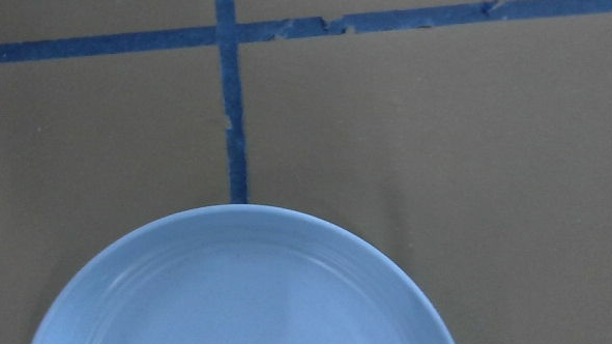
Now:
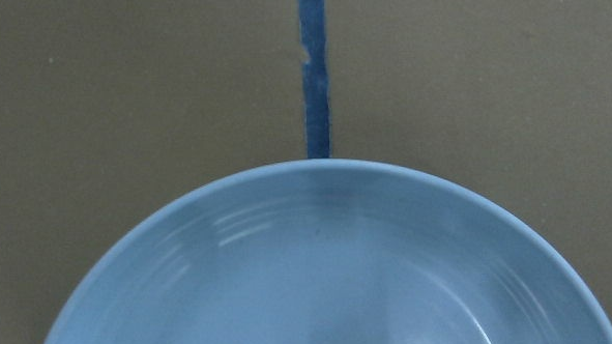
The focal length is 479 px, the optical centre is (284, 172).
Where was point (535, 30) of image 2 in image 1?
[400, 101]
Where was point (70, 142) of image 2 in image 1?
[54, 190]
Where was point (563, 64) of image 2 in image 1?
[422, 126]
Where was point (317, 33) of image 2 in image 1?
[236, 106]
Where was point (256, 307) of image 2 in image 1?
[192, 312]
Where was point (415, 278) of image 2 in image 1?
[311, 289]
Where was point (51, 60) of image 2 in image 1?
[39, 130]
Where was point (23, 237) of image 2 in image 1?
[19, 262]
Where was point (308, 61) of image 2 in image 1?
[230, 127]
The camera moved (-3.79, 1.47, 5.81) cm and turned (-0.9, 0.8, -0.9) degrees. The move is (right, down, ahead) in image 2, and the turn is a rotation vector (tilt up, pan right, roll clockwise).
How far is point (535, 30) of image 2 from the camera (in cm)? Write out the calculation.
In image 1: (400, 101)
Lens distortion: small
With the camera's turn undone = (400, 101) rotated by (0.9, -0.8, 0.9) degrees = (394, 95)
Disparity in x = 394 - 535 = -141 px
Pixels from centre = 394 - 284 = 110 px
Depth = (focal length * move right - pixels from centre * move ahead) / disparity = (479 * (-3.79) - 110 * 5.81) / (-141) = (-1815.41 - 639.1) / (-141) = -2454.51 / (-141) = 17.4 cm
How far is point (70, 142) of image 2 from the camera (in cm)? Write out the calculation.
In image 1: (54, 190)
Lens distortion: small
With the camera's turn undone = (54, 190) rotated by (0.9, -0.8, 0.9) degrees = (46, 179)
Disparity in y = 179 - 142 = 37 px
Pixels from centre = 179 - 172 = 7 px
Depth = (focal length * move down - pixels from centre * move ahead) / disparity = (479 * 1.47 - 7 * 5.81) / 37 = (704.13 - 40.67) / 37 = 663.46 / 37 = 17.9 cm
